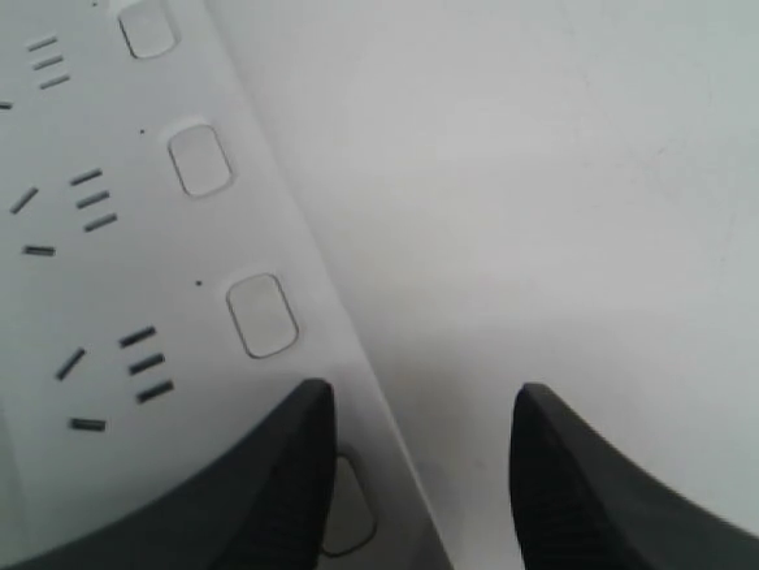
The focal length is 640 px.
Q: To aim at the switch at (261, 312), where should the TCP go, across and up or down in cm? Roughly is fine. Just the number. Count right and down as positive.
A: [-3, -2]
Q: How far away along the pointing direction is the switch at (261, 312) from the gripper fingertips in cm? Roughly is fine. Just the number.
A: 2
